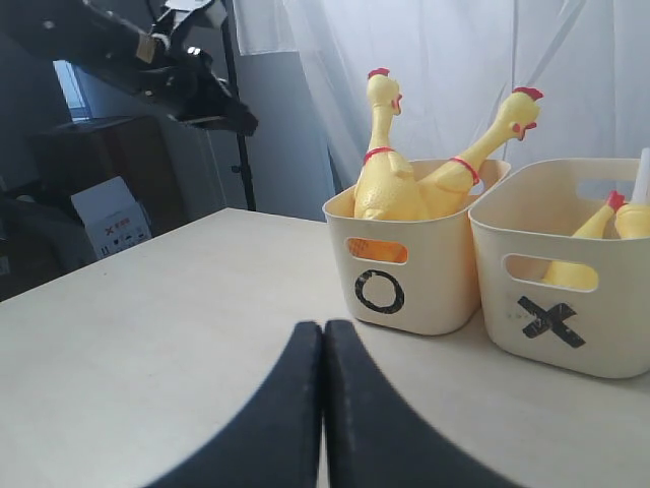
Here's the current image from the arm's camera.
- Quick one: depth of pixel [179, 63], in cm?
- Approximately 46 cm
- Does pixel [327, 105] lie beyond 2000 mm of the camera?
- No
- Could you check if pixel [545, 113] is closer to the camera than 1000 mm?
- Yes
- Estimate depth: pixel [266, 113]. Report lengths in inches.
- Approximately 58 in
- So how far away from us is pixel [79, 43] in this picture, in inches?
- Approximately 15 in
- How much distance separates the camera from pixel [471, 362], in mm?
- Approximately 510 mm
